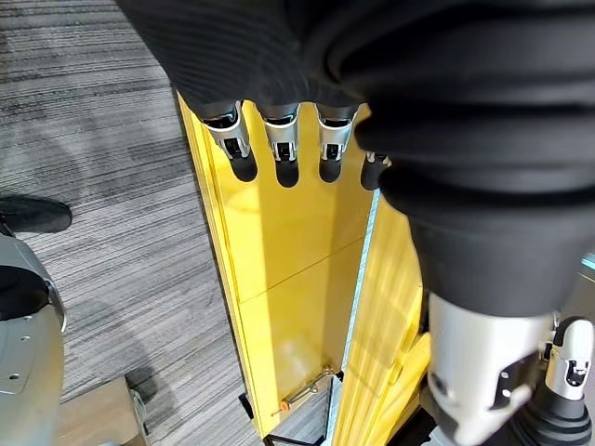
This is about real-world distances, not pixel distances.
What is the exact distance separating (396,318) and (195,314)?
0.820 metres

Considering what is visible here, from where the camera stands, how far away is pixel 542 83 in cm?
4.2

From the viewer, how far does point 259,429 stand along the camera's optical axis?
1076 mm

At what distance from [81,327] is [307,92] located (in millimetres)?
842

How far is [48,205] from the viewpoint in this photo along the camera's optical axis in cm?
54.1

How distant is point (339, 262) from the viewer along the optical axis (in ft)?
3.027

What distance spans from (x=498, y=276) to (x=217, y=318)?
101.2 centimetres

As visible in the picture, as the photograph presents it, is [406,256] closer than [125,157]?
Yes

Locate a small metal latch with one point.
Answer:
(295, 396)

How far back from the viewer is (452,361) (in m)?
0.084

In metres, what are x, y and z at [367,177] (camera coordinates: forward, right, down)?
(0.163, 0.036, -0.036)

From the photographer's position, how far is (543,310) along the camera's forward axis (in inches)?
2.51

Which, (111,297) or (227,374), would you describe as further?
(227,374)

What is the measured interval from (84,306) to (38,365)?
0.530m

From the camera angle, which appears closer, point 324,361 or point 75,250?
point 75,250

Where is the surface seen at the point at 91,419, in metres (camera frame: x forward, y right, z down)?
(0.726, -0.527, 0.444)

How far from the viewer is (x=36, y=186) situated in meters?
0.523

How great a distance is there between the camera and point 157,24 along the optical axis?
0.209 feet
